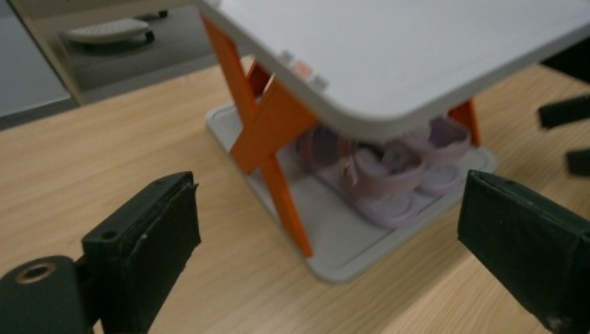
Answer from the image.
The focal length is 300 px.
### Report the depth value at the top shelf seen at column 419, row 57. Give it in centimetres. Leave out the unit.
15

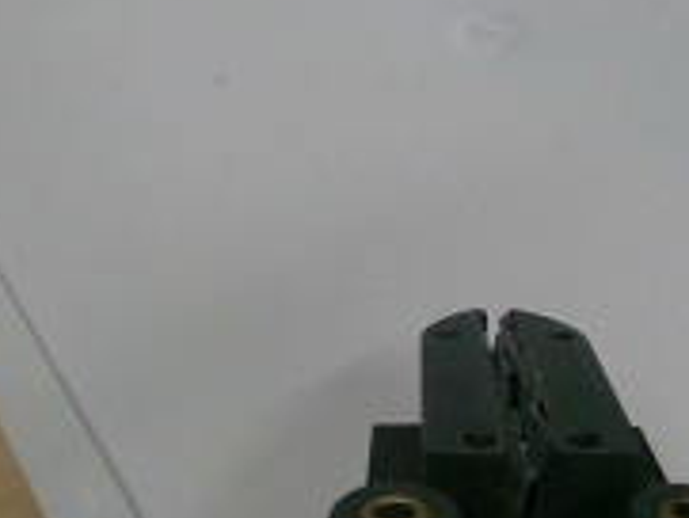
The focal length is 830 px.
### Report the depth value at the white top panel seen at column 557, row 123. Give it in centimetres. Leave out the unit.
16

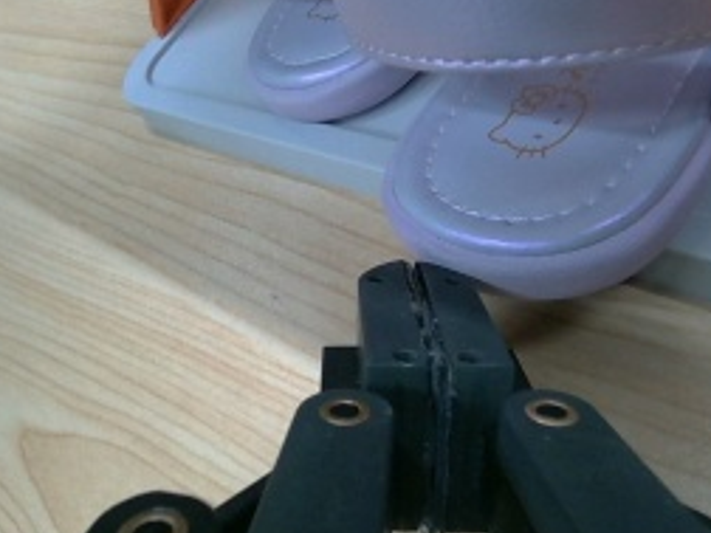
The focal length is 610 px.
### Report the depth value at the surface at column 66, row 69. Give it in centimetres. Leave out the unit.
26

